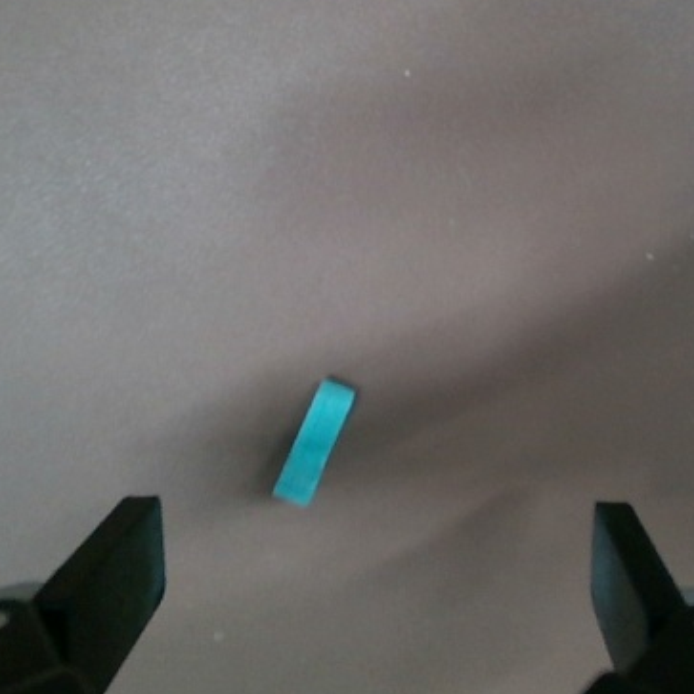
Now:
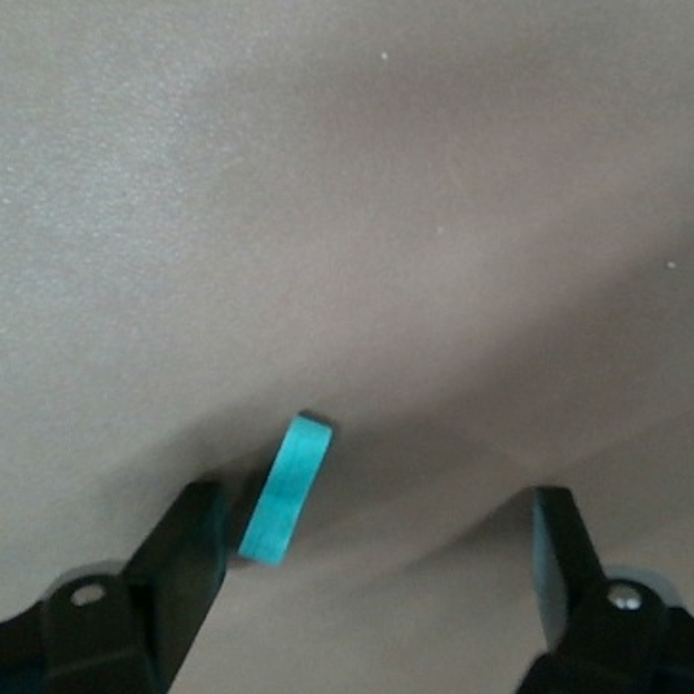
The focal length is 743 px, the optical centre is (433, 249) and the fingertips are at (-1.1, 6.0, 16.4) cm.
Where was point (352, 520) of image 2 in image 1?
[371, 470]
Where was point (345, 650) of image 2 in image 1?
[365, 583]
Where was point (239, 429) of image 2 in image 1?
[276, 389]
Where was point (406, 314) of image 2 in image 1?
[421, 293]
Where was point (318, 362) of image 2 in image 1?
[345, 333]
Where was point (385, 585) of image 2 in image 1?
[399, 526]
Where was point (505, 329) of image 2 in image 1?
[507, 309]
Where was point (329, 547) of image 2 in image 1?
[351, 493]
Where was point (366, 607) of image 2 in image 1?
[386, 540]
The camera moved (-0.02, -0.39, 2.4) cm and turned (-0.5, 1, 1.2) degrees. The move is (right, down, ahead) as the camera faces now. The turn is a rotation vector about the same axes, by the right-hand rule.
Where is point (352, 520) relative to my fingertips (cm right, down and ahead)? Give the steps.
In image 1: (371, 470)
Lens distortion: small
Corrected for the turn = (371, 470) rotated by (0.5, -1, -1.2) degrees = (363, 465)
Disparity in y = 465 − 520 = -55 px
Pixels from centre = 465 − 249 = 216 px
Depth = (focal length × move down − pixels from centre × move ahead) / disparity = (743 × (-0.39) − 216 × 2.4) / (-55) = (-289.77 − 518.4) / (-55) = -808.17 / (-55) = 14.7 cm
Right of the camera = (x − centre x) × depth / focal length = (352 − 433) × 14.7 / 743 = -1.6 cm
Down from the camera = (y − centre y) × depth / focal length = (520 − 249) × 14.7 / 743 = 5.4 cm
From the fingertips = (right, down, depth) − fingertips = (-1.6, 5.4, 14.7) − (-1.1, 6.0, 16.4) = (-0.5, -0.6, -1.7) cm
Between the fingers? yes
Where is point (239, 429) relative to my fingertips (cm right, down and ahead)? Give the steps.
In image 1: (276, 389)
Lens distortion: small
Corrected for the turn = (276, 389) rotated by (0.5, -1, -1.2) degrees = (266, 386)
Disparity in y = 386 − 429 = -43 px
Pixels from centre = 386 − 249 = 137 px
Depth = (focal length × move down − pixels from centre × move ahead) / disparity = (743 × (-0.39) − 137 × 2.4) / (-43) = (-289.77 − 328.8) / (-43) = -618.57 / (-43) = 14.4 cm
Right of the camera = (x − centre x) × depth / focal length = (239 − 433) × 14.4 / 743 = -3.8 cm
Down from the camera = (y − centre y) × depth / focal length = (429 − 249) × 14.4 / 743 = 3.5 cm
From the fingertips = (right, down, depth) − fingertips = (-3.8, 3.5, 14.4) − (-1.1, 6.0, 16.4) = (-2.7, -2.5, -2.0) cm
Between the fingers? no
